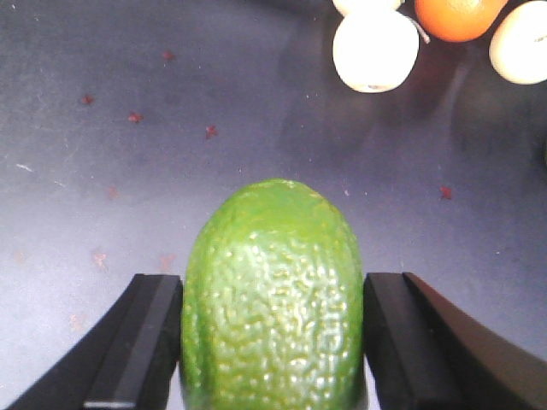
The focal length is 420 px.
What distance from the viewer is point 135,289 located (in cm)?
10.4

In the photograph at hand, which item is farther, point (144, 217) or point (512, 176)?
point (512, 176)

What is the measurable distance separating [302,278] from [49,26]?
440mm

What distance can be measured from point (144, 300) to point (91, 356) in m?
0.020

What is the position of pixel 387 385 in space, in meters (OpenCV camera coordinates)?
(0.023, 0.039, 0.086)

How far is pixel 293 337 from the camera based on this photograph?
0.092 metres

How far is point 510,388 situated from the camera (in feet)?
0.205

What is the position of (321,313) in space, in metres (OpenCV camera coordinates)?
(0.011, 0.028, 0.096)

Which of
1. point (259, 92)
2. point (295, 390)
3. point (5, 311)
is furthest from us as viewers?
point (259, 92)

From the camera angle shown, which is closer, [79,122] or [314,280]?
[314,280]

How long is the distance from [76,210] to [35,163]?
5.8 cm

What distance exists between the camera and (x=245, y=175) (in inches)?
15.80

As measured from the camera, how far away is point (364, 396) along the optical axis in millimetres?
99

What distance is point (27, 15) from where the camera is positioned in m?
0.423

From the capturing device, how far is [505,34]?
17.44 inches

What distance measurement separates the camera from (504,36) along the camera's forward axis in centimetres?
44.3

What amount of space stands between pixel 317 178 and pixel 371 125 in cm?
8.7

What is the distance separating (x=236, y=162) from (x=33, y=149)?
0.181m

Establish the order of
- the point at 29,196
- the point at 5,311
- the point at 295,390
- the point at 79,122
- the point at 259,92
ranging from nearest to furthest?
the point at 295,390 < the point at 5,311 < the point at 29,196 < the point at 79,122 < the point at 259,92

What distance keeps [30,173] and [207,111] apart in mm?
168

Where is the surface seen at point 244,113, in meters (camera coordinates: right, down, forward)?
(-0.029, -0.080, 0.424)

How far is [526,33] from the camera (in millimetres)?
424

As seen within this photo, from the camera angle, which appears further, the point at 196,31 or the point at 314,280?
the point at 196,31
